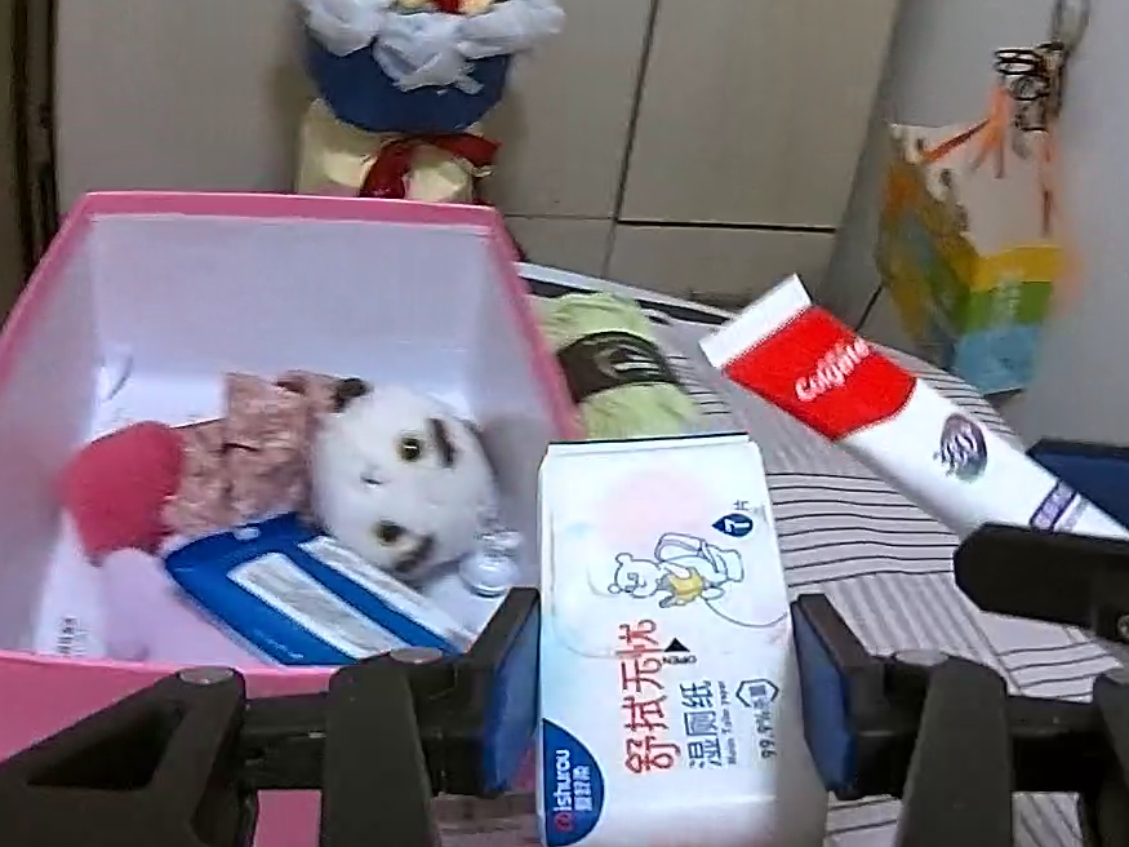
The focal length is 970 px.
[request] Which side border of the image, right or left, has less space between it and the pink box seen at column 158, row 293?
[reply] Left.
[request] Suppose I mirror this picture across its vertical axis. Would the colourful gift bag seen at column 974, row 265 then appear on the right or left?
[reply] Left.
